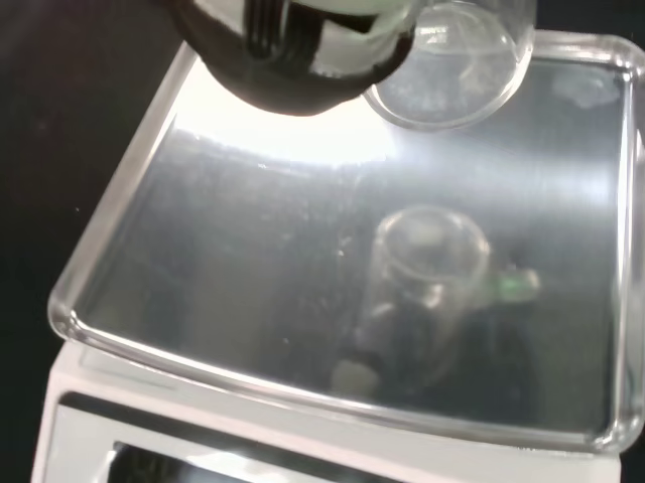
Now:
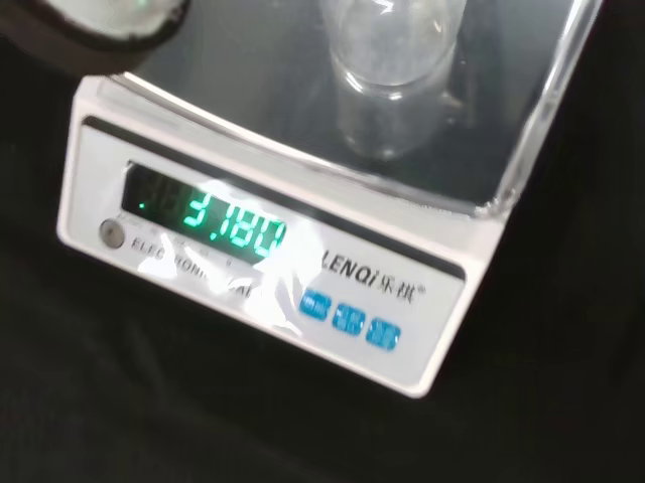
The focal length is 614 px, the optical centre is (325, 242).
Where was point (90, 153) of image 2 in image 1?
[66, 439]
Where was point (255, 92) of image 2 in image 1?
[271, 332]
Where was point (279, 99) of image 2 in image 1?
[302, 336]
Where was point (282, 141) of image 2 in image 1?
[312, 388]
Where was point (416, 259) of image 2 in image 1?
out of view
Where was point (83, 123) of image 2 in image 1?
[59, 401]
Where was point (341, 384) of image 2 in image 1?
out of view
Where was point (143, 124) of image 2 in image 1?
[133, 392]
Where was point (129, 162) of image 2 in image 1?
[115, 444]
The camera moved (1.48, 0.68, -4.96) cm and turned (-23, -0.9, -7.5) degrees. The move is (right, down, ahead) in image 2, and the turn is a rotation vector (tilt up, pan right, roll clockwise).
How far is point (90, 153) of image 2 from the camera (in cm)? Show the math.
Match in image 1: (66, 439)
Lens distortion: small
Without the rotation = (66, 439) rotated by (23, 0.9, 7.5) degrees = (79, 153)
Disparity in x = 79 - 90 = -11 px
Pixels from centre = 79 - 325 = -246 px
Depth = (focal length * move right - pixels from centre * move ahead) / disparity = (614 * 1.48 - (-246) * (-4.96)) / (-11) = (908.72 - 1220.16) / (-11) = -311.44 / (-11) = 28.3 cm
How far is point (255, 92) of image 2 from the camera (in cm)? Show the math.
Match in image 1: (271, 332)
Lens distortion: small
Without the rotation = (271, 332) rotated by (23, 0.9, 7.5) degrees = (285, 75)
Disparity in x = 285 - 255 = 30 px
Pixels from centre = 285 - 325 = -40 px
Depth = (focal length * move right - pixels from centre * move ahead) / disparity = (614 * 1.48 - (-40) * (-4.96)) / 30 = (908.72 - 198.4) / 30 = 710.32 / 30 = 23.7 cm
